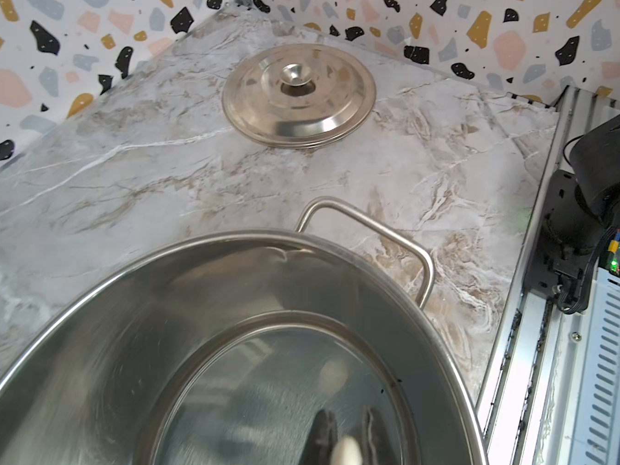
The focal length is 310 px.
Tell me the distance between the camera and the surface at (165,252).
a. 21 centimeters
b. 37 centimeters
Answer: a. 21 centimeters
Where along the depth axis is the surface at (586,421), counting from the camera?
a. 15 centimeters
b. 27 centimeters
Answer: b. 27 centimeters
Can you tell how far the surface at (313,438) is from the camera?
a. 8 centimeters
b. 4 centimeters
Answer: a. 8 centimeters
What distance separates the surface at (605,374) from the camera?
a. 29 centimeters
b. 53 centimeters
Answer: a. 29 centimeters
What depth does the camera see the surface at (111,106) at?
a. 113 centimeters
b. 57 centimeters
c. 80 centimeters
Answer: b. 57 centimeters
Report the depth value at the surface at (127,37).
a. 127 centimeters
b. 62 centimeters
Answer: b. 62 centimeters
